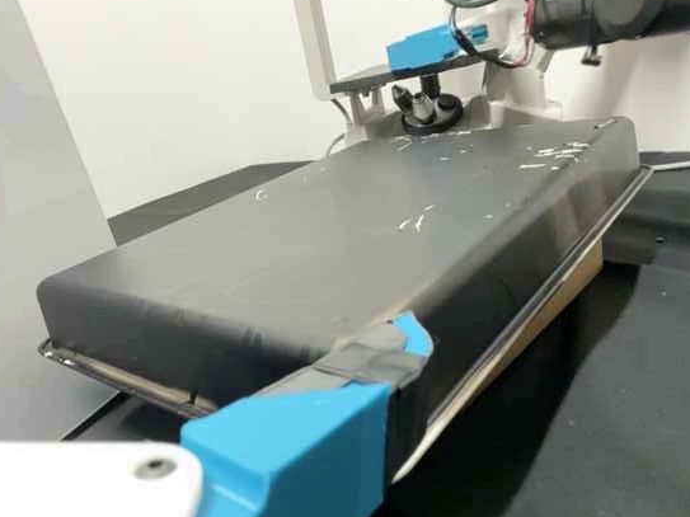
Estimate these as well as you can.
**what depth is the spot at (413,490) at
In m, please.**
0.282

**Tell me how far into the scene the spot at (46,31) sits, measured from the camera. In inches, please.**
38.0

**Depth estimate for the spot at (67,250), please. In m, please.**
0.391

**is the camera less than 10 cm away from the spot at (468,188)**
No.

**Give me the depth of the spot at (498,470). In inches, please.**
11.1

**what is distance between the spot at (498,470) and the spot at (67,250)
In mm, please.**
309

